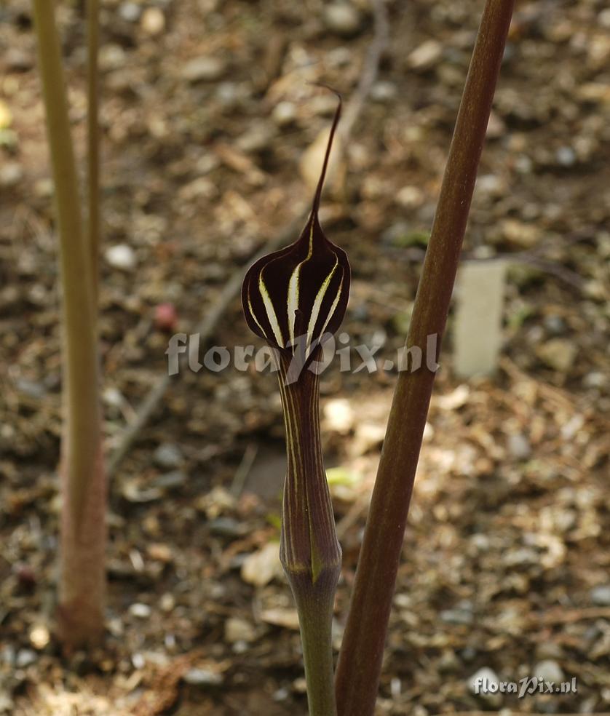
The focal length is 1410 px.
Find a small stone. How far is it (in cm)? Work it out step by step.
Position in the image: (262, 565)
Endpoints: (247, 582), (279, 544)
Size in pixels = √((279 - 247)² + (582 - 544)²) = 50 px
Physical size ≈ 2.2 cm
Depth = focal length · physical size / size in pixels = 1410 · 2.2 / 50 = 62.0 cm
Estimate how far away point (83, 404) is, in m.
0.54
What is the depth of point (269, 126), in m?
0.86
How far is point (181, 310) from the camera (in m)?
0.76
